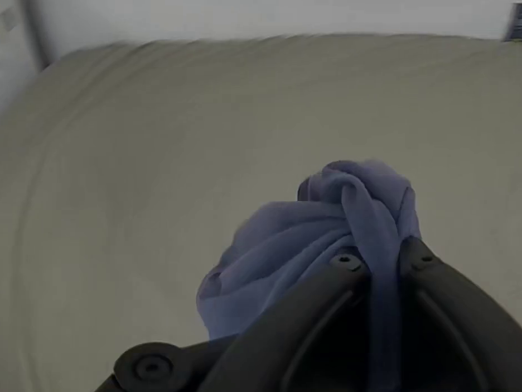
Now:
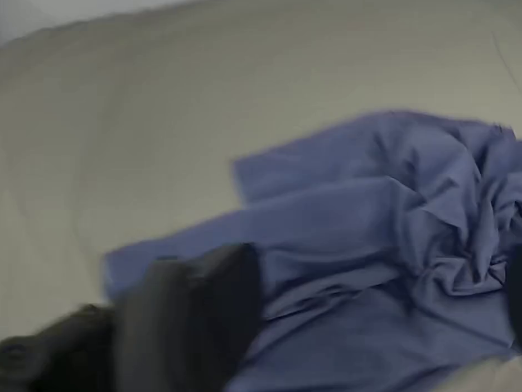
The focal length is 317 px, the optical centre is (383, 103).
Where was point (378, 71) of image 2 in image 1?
[461, 147]
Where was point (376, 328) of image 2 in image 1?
hidden
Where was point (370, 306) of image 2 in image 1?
hidden
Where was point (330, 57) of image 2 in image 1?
[417, 127]
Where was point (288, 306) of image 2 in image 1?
hidden
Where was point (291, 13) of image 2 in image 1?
[372, 67]
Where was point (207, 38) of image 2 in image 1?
[295, 90]
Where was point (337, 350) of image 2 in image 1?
hidden
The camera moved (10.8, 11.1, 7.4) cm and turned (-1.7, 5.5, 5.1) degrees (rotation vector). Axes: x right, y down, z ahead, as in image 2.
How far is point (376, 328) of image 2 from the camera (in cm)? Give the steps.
Same point in image 1: hidden, so can't triangulate
Depth ~ 21.5 cm
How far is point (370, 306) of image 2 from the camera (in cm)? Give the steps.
Same point in image 1: hidden, so can't triangulate
Depth ~ 23.0 cm
